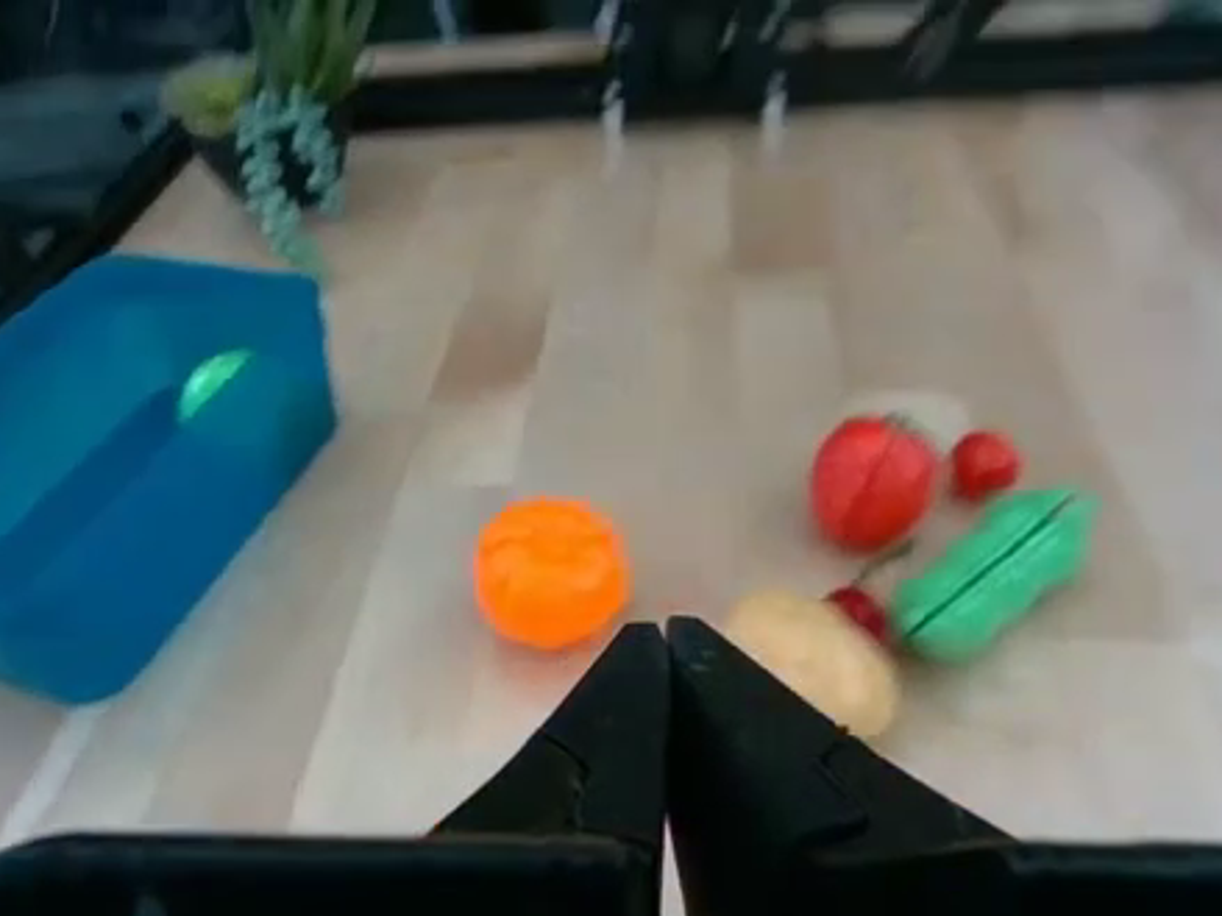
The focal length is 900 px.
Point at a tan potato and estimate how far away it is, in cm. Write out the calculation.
Position in the image: (786, 627)
Edge pixels: (747, 596), (896, 714)
Size in pixels = √((896 − 747)² + (714 − 596)²) = 190 px
True size ≈ 5.4 cm
Distance = focal length × true size / size in pixels = 900 × 5.4 / 190 = 25.6 cm
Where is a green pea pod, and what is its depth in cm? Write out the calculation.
Position in the image: (1017, 558)
Edge pixels: (967, 535), (1031, 605)
Size in pixels = √((1031 − 967)² + (605 − 535)²) = 95 px
True size ≈ 2.9 cm
Distance = focal length × true size / size in pixels = 900 × 2.9 / 95 = 27.5 cm
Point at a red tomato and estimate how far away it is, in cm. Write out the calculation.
Position in the image: (875, 471)
Edge pixels: (874, 419), (874, 547)
Size in pixels = 547 − 419 = 128 px
True size ≈ 4.5 cm
Distance = focal length × true size / size in pixels = 900 × 4.5 / 128 = 31.6 cm
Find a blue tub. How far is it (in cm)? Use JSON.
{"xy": [26, 519], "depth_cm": 38.9}
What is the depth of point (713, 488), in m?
0.36
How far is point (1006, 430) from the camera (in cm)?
36.6
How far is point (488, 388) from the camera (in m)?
0.42
